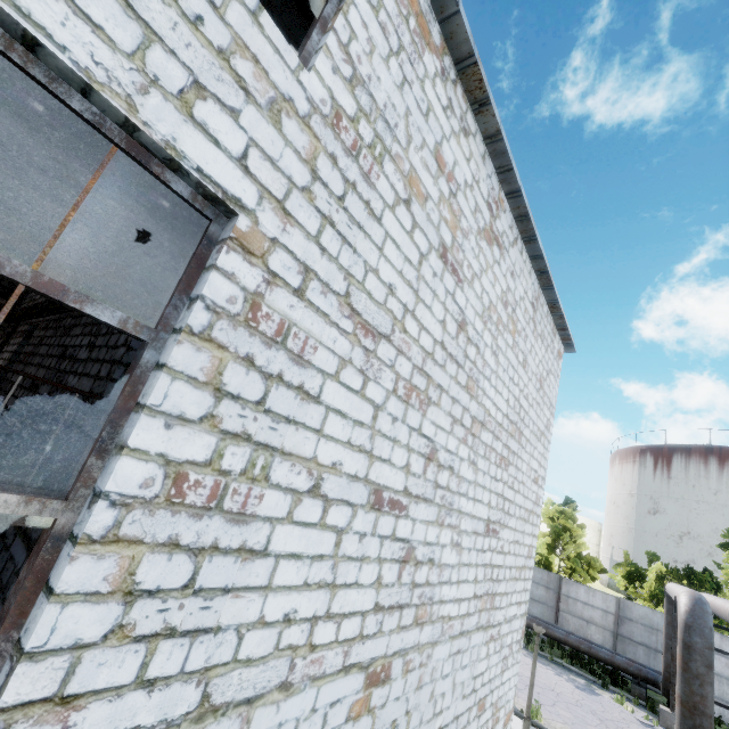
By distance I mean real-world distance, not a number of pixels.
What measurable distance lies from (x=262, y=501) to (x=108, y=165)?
273 centimetres

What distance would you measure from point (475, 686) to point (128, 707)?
6.66 m

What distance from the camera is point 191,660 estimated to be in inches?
96.1

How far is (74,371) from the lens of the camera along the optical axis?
6.20 meters

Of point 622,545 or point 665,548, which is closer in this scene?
point 665,548

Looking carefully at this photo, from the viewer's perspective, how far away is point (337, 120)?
3.30 metres

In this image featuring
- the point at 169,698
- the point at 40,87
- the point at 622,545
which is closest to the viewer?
the point at 40,87

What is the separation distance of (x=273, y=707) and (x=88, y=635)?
1.85 meters

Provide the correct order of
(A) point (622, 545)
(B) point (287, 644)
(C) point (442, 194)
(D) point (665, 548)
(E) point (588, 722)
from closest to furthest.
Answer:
(B) point (287, 644)
(C) point (442, 194)
(E) point (588, 722)
(D) point (665, 548)
(A) point (622, 545)

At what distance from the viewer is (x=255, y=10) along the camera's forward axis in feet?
8.61

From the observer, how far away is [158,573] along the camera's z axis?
2258 mm

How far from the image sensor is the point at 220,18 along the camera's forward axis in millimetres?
2424

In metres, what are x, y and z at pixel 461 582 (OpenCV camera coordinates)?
(1.57, 3.51, 5.87)

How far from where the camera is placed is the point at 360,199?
141 inches

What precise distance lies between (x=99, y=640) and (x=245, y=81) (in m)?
3.64

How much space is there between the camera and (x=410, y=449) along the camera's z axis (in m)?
4.50

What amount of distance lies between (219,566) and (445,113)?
18.7 ft

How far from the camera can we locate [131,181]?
2760mm

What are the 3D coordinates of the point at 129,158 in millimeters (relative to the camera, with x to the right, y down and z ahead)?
(-1437, -1256, 2227)

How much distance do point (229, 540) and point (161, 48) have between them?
318 cm

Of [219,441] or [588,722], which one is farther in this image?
[588,722]

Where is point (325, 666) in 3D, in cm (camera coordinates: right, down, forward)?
(-37, 287, 346)

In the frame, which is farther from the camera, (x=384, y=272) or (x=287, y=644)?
(x=384, y=272)
